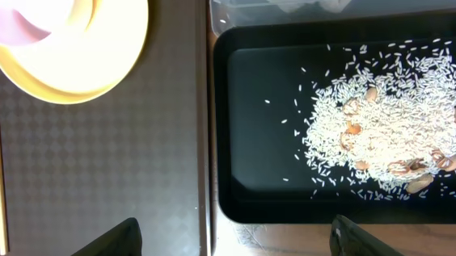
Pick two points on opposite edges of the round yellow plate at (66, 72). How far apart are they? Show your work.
Physical span: about 16.1 cm
Opposite edges: (12, 80), (146, 29)
Span in pixels = sqrt((146 - 12)^2 + (80 - 29)^2) = 143 px
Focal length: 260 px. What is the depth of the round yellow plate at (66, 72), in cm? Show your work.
Depth = focal length * physical span / span in pixels = 260 * 16.1 / 143 = 29.3 cm
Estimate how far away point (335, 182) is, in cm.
28.2
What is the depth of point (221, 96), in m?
0.286
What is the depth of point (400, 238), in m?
0.285
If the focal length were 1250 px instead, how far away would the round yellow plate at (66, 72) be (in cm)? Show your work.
Depth = focal length * physical span / span in pixels = 1250 * 16.1 / 143 = 140.7 cm
